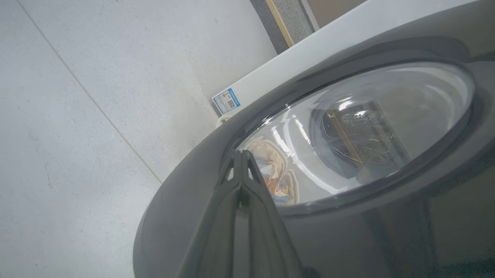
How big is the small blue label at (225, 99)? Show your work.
True size ≈ 6.6 cm
Opposite edges: (221, 93), (231, 109)
Size in pixels = sqrt((231 - 221)^2 + (109 - 93)^2) = 19 px
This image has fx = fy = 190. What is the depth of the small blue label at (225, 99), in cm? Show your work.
Distance from the camera = focal length * true size / size in pixels = 190 * 6.6 / 19 = 66.0 cm
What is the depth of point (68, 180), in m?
0.455
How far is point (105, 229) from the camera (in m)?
0.484
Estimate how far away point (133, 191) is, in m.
0.548
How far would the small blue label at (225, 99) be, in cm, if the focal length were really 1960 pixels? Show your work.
Distance from the camera = focal length * true size / size in pixels = 1960 * 6.6 / 19 = 680.8 cm
